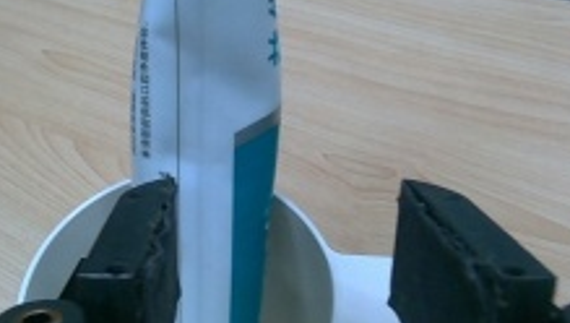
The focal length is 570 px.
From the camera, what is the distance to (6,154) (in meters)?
0.288

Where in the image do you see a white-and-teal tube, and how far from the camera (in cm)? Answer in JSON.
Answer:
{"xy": [209, 110], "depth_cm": 12.5}

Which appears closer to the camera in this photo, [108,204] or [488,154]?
[108,204]

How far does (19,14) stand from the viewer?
0.376 metres

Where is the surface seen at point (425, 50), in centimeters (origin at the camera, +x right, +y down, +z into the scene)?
(8.2, -6.5, 34.4)

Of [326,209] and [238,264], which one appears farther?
[326,209]

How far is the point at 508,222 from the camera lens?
0.858ft

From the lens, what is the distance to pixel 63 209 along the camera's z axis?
0.865ft

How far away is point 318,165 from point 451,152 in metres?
0.067

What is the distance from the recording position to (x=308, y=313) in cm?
15.9

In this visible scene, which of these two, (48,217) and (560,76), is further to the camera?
(560,76)

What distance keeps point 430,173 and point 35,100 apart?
0.221 metres

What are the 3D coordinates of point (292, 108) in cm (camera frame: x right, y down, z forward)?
(0.3, -2.9, 31.1)

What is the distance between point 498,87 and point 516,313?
0.273m

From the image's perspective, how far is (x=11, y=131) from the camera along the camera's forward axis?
300 millimetres

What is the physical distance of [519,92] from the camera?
12.56 inches

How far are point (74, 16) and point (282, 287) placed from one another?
281mm

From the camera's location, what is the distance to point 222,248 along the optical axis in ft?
0.438
